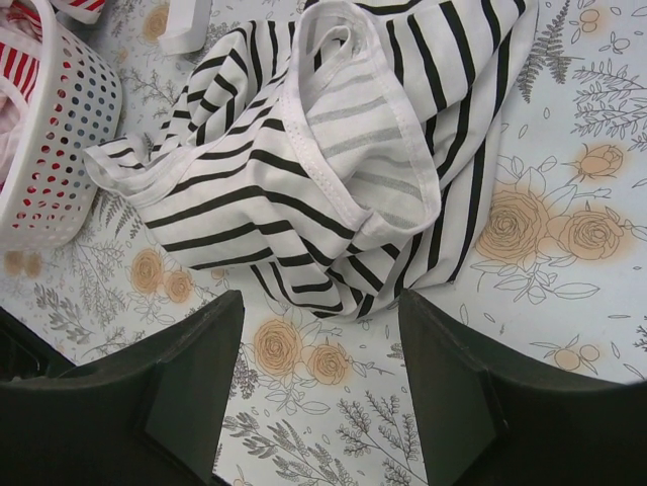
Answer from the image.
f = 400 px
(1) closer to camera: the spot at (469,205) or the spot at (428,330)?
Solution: the spot at (428,330)
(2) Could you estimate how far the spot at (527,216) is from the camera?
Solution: roughly 8.8 in
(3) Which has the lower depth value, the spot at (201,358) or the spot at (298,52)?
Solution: the spot at (201,358)
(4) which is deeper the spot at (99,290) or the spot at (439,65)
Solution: the spot at (99,290)
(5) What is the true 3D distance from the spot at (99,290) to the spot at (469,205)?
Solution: roughly 13.3 in
